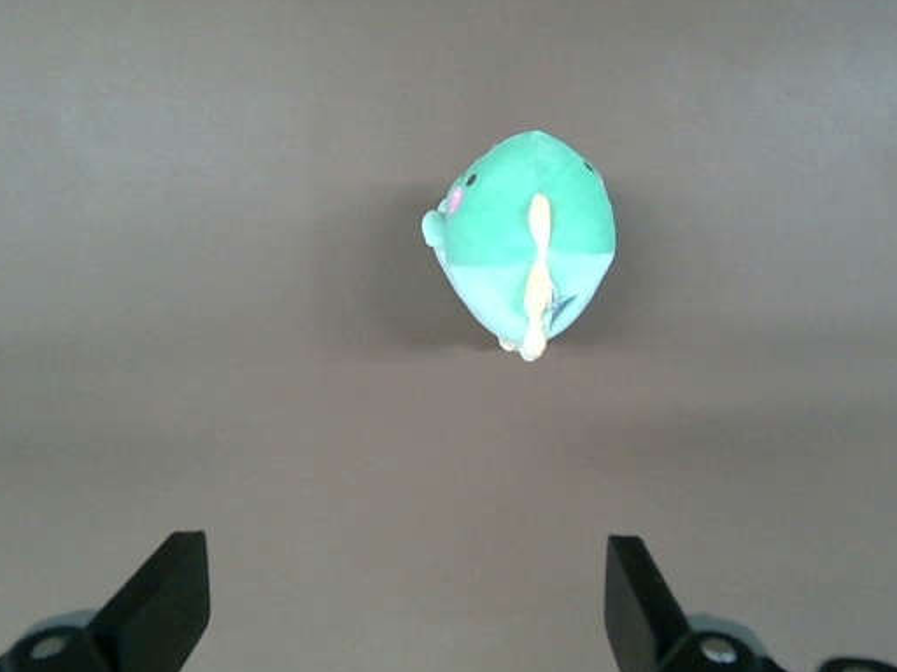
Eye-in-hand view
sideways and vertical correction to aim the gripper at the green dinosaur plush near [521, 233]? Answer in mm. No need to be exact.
right 48 mm, up 74 mm
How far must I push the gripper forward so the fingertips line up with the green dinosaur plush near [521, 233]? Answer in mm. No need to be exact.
around 222 mm
